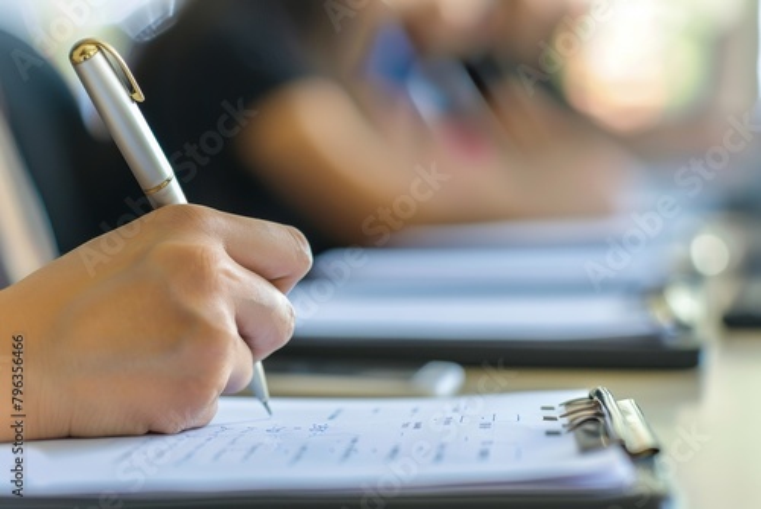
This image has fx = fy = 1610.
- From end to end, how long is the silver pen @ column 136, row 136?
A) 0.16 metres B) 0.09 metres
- A
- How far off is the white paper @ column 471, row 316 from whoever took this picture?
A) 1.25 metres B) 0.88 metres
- B
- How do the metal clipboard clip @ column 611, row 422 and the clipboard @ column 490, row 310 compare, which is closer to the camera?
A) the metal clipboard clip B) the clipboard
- A
